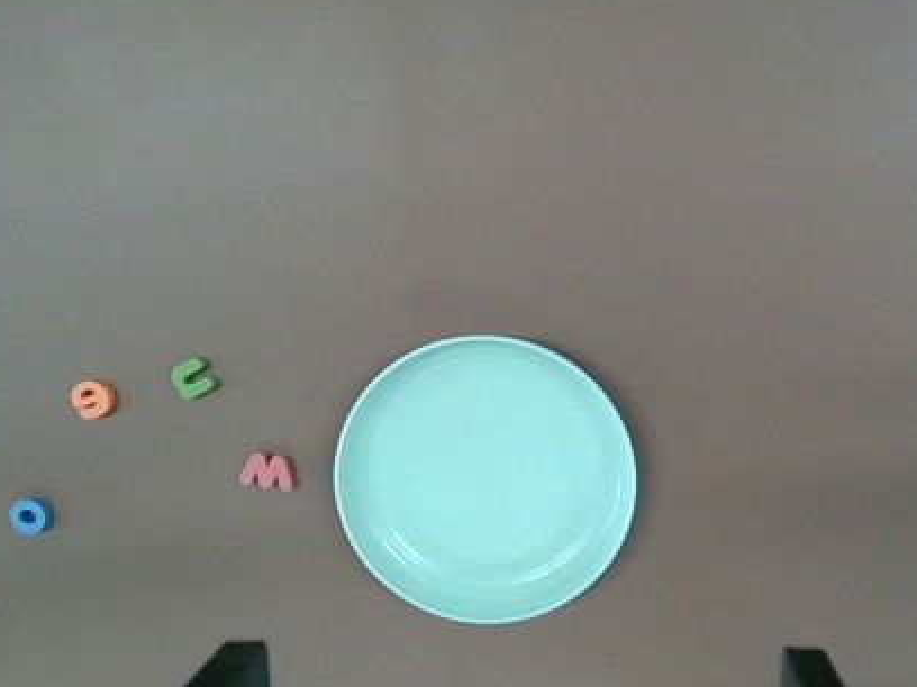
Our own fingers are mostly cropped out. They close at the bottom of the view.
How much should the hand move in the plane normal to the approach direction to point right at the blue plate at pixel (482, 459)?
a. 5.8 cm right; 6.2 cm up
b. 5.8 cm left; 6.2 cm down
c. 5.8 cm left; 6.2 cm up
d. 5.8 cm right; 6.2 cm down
b
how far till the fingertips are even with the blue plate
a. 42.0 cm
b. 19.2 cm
a
